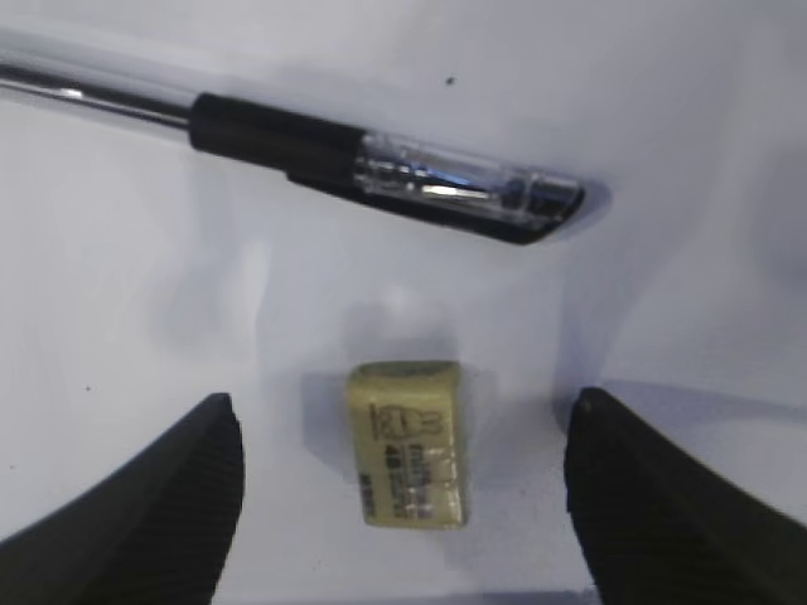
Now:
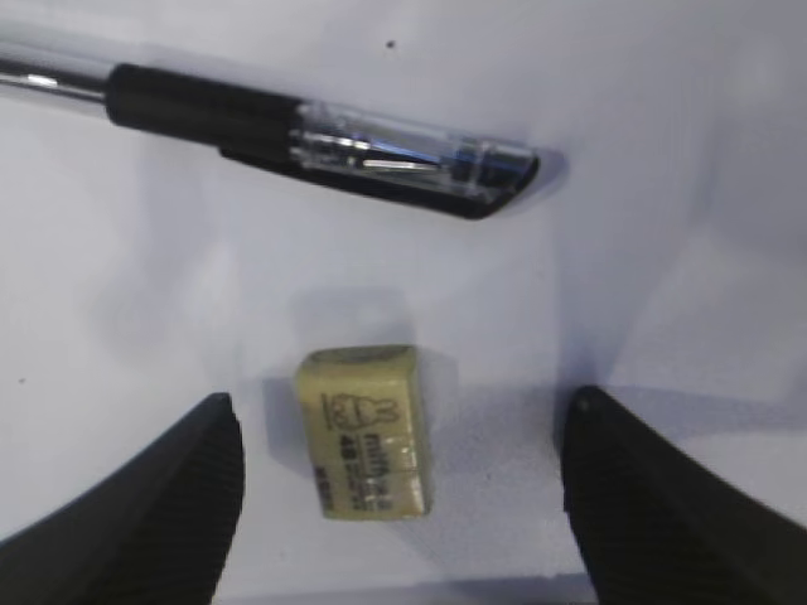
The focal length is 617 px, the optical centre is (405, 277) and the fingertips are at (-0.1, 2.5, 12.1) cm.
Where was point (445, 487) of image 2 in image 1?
[482, 498]
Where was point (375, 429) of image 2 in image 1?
[419, 440]
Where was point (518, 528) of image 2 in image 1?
[551, 540]
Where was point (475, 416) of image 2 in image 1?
[511, 428]
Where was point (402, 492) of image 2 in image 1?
[442, 502]
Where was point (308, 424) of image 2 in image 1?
[355, 433]
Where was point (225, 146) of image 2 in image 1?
[292, 171]
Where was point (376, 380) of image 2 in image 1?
[423, 393]
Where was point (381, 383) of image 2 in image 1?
[427, 397]
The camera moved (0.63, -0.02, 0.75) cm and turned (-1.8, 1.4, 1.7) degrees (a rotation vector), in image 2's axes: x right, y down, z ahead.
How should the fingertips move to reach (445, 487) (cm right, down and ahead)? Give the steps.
Match in image 1: (482, 498)
Lens distortion: small
Without the rotation = (482, 498) rotated by (1.8, -1.4, -1.7) degrees = (472, 474)
Parallax in x = 472 − 445 = 27 px
Pixels from centre = 472 − 405 = 67 px
Depth = (focal length × move right − pixels from centre × move ahead) / parallax = (617 × 0.63 − 67 × 0.75) / 27 = (388.71 − 50.25) / 27 = 338.46 / 27 = 12.5 cm
Right of the camera = (x − centre x) × depth / focal length = (445 − 405) × 12.5 / 617 = 0.8 cm
Down from the camera = (y − centre y) × depth / focal length = (487 − 277) × 12.5 / 617 = 4.3 cm
From the fingertips = (right, down, depth) − fingertips = (0.8, 4.3, 12.5) − (-0.1, 2.5, 12.1) = (0.9, 1.8, 0.4) cm
Between the fingers? maybe
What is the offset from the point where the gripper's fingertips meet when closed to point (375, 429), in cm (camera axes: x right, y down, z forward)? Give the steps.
Match in image 1: (419, 440)
Lens distortion: small
Without the rotation = (419, 440) rotated by (1.8, -1.4, -1.7) degrees = (408, 419)
Parallax in x = 408 − 375 = 33 px
Pixels from centre = 408 − 405 = 3 px
Depth = (focal length × move right − pixels from centre × move ahead) / parallax = (617 × 0.63 − 3 × 0.75) / 33 = (388.71 − 2.25) / 33 = 386.46 / 33 = 11.7 cm
Right of the camera = (x − centre x) × depth / focal length = (375 − 405) × 11.7 / 617 = -0.6 cm
Down from the camera = (y − centre y) × depth / focal length = (429 − 277) × 11.7 / 617 = 2.9 cm
From the fingertips = (right, down, depth) − fingertips = (-0.6, 2.9, 11.7) − (-0.1, 2.5, 12.1) = (-0.5, 0.4, -0.4) cm
Between the fingers? yes
